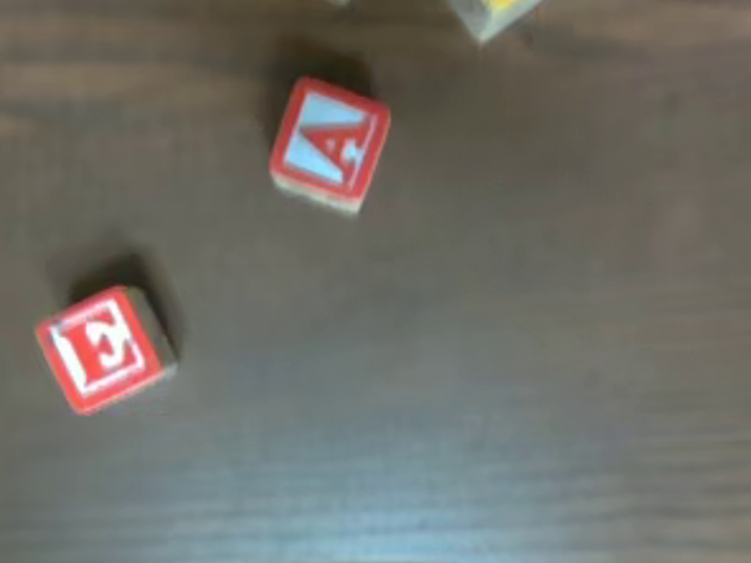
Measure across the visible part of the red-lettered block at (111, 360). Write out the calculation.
Actual size ≈ 3.1 cm
Edge pixels: (82, 301), (128, 394)
Size in the image = √((128 − 82)² + (394 − 301)²) = 104 px
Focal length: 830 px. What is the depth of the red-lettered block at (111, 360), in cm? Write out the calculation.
Distance = focal length × actual size ÷ size in the image = 830 × 3.1 ÷ 104 = 24.7 cm
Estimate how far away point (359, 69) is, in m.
0.273
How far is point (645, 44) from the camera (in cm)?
27.2
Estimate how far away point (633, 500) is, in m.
0.286
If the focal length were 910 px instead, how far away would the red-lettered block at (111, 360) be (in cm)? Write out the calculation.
Distance = focal length × actual size ÷ size in the image = 910 × 3.1 ÷ 104 = 27.1 cm
